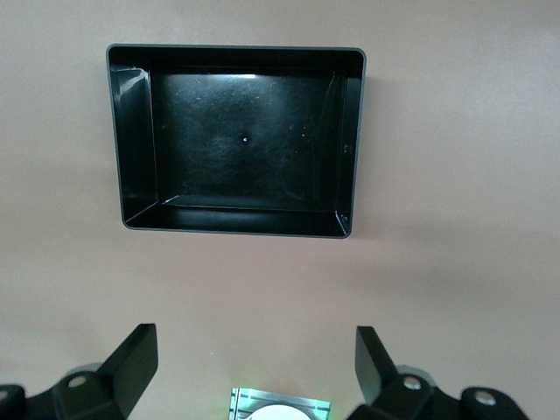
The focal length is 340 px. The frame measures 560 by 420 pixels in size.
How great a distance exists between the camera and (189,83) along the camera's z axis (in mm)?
521

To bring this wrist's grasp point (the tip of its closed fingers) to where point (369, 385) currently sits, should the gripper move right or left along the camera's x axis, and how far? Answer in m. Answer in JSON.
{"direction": "right", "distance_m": 0.043}

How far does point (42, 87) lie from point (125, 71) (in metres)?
0.175

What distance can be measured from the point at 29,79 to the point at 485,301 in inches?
33.02

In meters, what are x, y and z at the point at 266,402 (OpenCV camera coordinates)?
(-0.031, 0.377, 0.665)

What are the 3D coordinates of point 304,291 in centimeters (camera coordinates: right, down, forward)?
(4.0, 14.2, 59.9)

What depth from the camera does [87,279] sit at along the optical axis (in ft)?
2.025

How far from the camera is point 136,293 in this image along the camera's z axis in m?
0.619

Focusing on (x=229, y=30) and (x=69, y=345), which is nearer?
(x=229, y=30)

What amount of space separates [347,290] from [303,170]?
0.225 m

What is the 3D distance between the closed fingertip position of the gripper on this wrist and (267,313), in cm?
46.8

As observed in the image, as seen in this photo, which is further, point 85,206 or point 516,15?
point 85,206

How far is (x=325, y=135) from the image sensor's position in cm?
52.8

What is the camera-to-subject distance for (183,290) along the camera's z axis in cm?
61.2

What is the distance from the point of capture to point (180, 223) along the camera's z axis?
0.498 metres

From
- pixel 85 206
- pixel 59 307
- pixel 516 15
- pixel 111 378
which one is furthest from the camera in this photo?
pixel 59 307

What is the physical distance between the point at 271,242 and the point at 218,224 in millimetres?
113

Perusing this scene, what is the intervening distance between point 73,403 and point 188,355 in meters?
0.606

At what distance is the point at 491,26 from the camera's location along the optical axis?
1.560ft

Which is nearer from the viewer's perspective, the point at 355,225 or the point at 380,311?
the point at 355,225

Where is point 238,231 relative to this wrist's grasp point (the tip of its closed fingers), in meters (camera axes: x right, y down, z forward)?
(-0.051, -0.031, 0.317)

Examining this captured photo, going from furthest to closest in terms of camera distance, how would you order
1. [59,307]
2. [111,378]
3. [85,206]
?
[59,307]
[85,206]
[111,378]

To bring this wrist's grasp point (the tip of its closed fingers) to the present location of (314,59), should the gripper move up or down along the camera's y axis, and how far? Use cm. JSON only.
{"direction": "up", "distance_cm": 26.4}

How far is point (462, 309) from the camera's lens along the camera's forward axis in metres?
0.589

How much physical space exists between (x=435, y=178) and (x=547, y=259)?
0.784 ft

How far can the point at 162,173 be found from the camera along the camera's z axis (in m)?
0.561

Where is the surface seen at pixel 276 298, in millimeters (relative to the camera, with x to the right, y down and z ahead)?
(-11, 156, 606)
